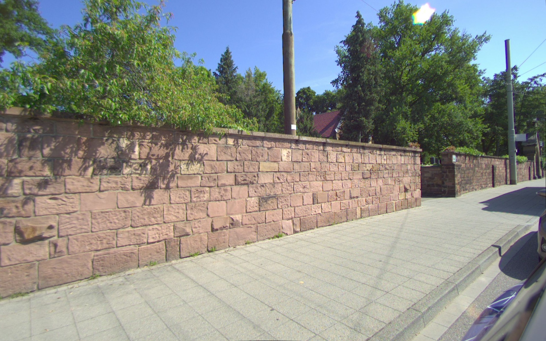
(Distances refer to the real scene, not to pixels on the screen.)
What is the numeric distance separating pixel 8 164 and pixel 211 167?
2.39 m

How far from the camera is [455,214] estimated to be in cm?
782

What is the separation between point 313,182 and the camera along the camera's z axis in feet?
20.2

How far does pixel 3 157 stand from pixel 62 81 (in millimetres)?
1001

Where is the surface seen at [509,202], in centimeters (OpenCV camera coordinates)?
(940, 131, 1103)

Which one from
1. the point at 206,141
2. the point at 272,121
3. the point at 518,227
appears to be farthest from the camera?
the point at 272,121

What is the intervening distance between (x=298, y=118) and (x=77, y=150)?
93.3ft

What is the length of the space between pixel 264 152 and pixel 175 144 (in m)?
1.72

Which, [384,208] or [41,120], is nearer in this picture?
[41,120]

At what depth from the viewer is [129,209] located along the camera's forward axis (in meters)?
3.74

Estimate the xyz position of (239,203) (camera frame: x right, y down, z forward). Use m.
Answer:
(-0.51, 0.61, 4.88)

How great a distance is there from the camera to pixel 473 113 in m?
32.3

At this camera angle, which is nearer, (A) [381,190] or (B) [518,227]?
(B) [518,227]

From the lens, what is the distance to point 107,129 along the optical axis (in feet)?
11.8

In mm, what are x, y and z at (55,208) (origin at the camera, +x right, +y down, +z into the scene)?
(-2452, 452, 3236)

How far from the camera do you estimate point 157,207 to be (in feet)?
13.1

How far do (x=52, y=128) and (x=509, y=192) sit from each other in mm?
17795

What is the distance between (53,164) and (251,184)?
2851mm

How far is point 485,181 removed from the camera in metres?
16.6

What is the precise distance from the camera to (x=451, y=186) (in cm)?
1318

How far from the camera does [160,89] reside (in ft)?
13.9

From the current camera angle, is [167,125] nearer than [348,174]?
Yes

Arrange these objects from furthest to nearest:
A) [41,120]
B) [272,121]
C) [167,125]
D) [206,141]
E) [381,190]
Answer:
[272,121]
[381,190]
[206,141]
[167,125]
[41,120]
